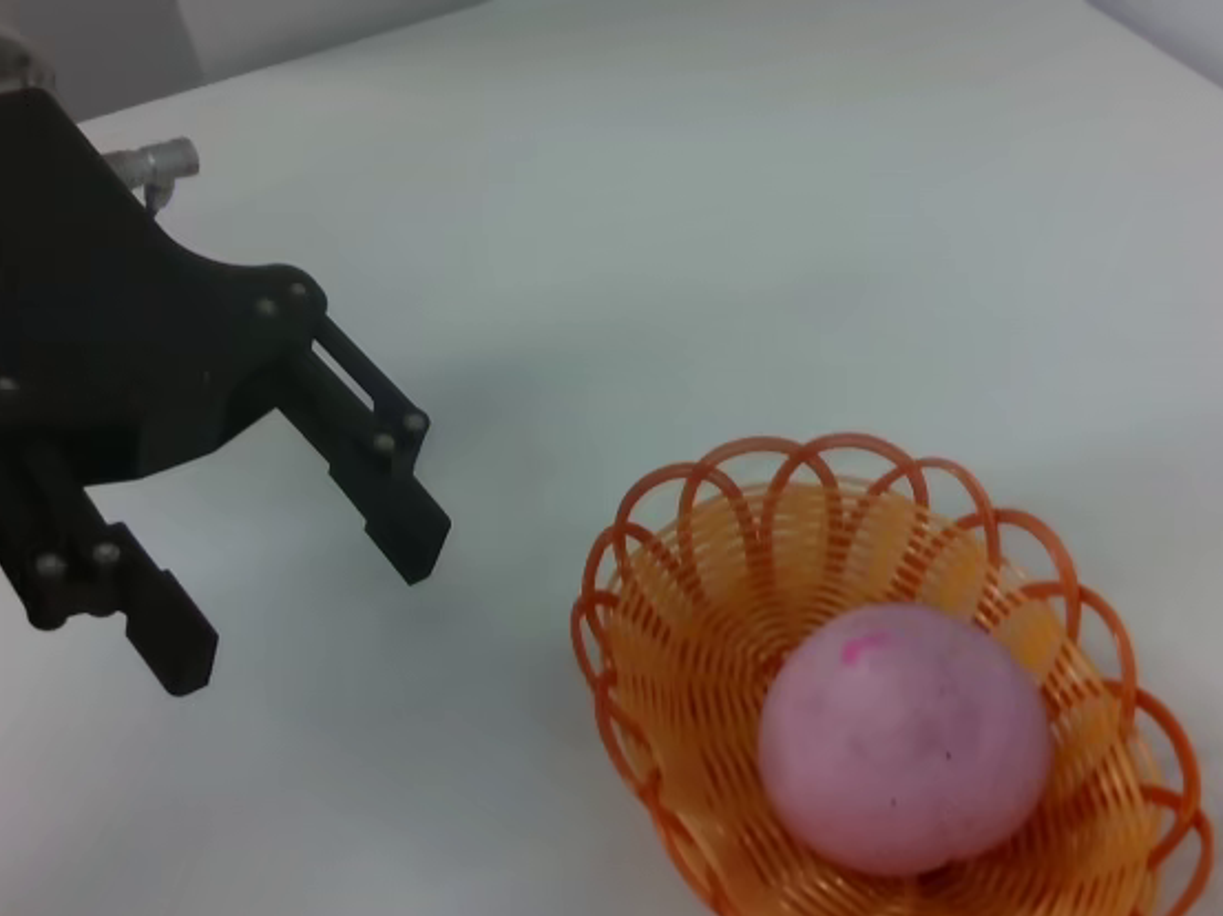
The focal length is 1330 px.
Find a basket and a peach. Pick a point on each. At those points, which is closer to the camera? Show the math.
Basket: pixel (675, 622), depth ≈ 37.8 cm
Peach: pixel (903, 737), depth ≈ 29.8 cm
Compare the depths: 29.8 < 37.8
Answer: peach
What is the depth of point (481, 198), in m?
0.588
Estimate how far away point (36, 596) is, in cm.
25.9
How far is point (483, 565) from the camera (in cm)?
43.0
